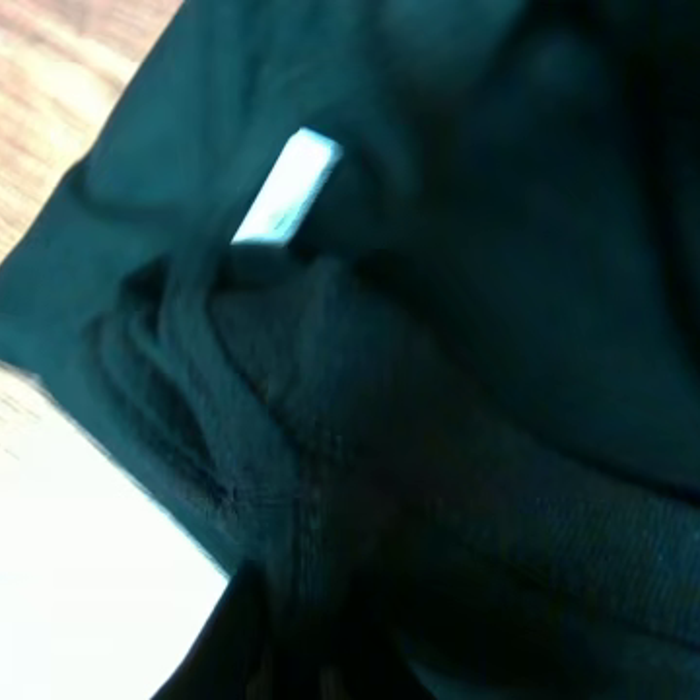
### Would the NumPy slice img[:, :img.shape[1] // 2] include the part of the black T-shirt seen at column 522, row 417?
No

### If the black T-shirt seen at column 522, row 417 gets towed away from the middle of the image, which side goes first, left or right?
Right

